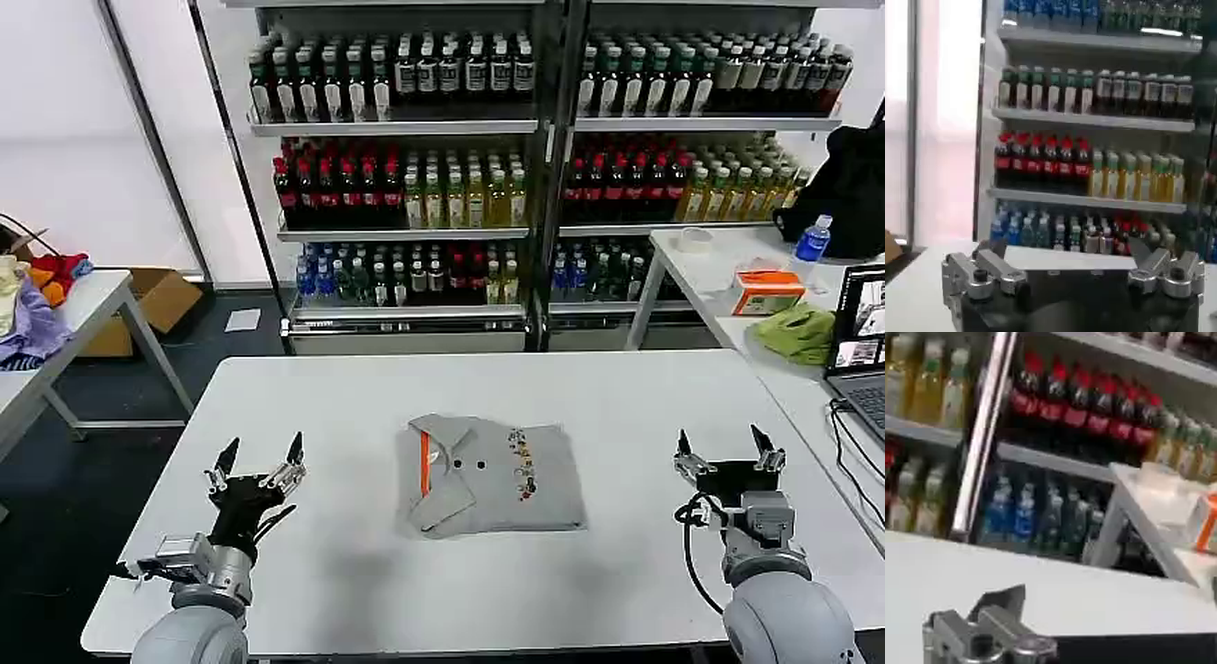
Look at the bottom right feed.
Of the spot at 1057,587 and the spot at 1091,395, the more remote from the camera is the spot at 1091,395.
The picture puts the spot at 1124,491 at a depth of one hundred five centimetres.
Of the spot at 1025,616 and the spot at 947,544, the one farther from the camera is the spot at 947,544.
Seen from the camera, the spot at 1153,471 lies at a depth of one hundred twelve centimetres.
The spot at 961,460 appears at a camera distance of one hundred twenty-four centimetres.
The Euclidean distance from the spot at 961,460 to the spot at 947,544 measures sixty-seven centimetres.
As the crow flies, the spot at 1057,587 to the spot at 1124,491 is fifty-two centimetres.
